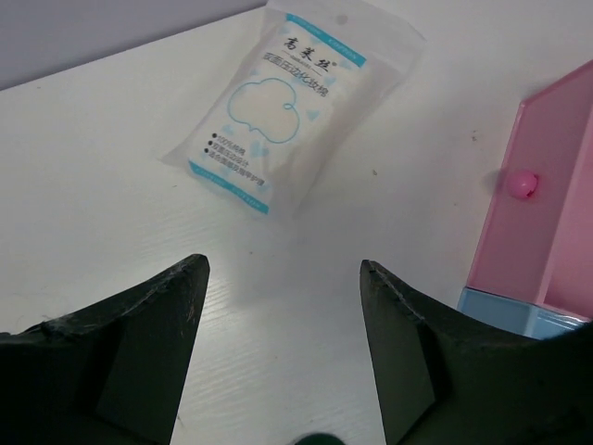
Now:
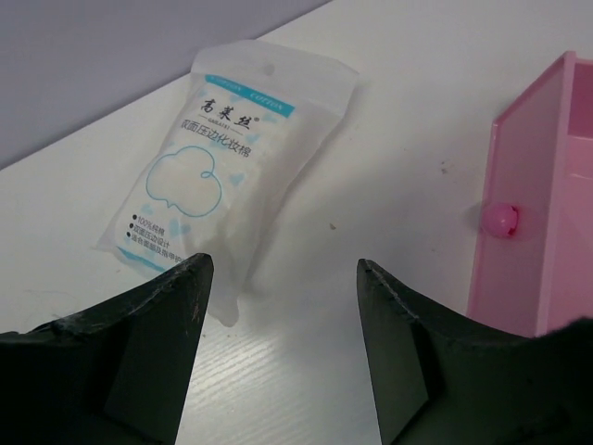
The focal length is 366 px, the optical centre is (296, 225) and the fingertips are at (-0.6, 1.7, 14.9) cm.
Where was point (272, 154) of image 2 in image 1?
[345, 98]
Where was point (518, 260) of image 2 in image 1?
[532, 216]
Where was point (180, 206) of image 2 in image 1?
[262, 131]
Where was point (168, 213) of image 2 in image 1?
[250, 136]
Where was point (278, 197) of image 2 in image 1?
[340, 137]
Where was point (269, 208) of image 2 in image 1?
[332, 145]
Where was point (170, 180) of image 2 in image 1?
[252, 106]
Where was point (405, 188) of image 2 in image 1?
[439, 148]
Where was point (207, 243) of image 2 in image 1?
[278, 168]
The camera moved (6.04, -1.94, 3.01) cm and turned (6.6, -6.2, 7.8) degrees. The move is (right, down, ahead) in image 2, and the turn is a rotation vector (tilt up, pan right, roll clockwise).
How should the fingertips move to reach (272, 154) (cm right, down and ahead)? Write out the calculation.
Match in image 1: (345, 98)
Lens distortion: small
Without the rotation = (345, 98) rotated by (-6.6, 6.2, -7.8) degrees = (369, 134)
Parallax in x = 369 - 272 = 97 px
Pixels from centre = 369 - 296 = 73 px
Depth = (focal length * move right - pixels from centre * move ahead) / parallax = (366 * 6.04 - 73 * 3.01) / 97 = (2210.64 - 219.73) / 97 = 1990.91 / 97 = 20.5 cm
Right of the camera = (x - centre x) * depth / focal length = (272 - 296) * 20.5 / 366 = -1.3 cm
Down from the camera = (y - centre y) * depth / focal length = (154 - 225) * 20.5 / 366 = -4.0 cm
From the fingertips = (right, down, depth) - fingertips = (-1.3, -4.0, 20.5) - (-0.6, 1.7, 14.9) = (-0.7, -5.7, 5.6) cm
Between the fingers? no
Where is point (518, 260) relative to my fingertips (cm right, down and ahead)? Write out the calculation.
Match in image 1: (532, 216)
Lens distortion: small
Without the rotation = (532, 216) rotated by (-6.6, 6.2, -7.8) degrees = (591, 222)
Parallax in x = 591 - 518 = 73 px
Pixels from centre = 591 - 296 = 295 px
Depth = (focal length * move right - pixels from centre * move ahead) / parallax = (366 * 6.04 - 295 * 3.01) / 73 = (2210.64 - 887.95) / 73 = 1322.69 / 73 = 18.1 cm
Right of the camera = (x - centre x) * depth / focal length = (518 - 296) * 18.1 / 366 = 11.0 cm
Down from the camera = (y - centre y) * depth / focal length = (260 - 225) * 18.1 / 366 = 1.7 cm
From the fingertips = (right, down, depth) - fingertips = (11.0, 1.7, 18.1) - (-0.6, 1.7, 14.9) = (11.6, 0.0, 3.2) cm
Between the fingers? no
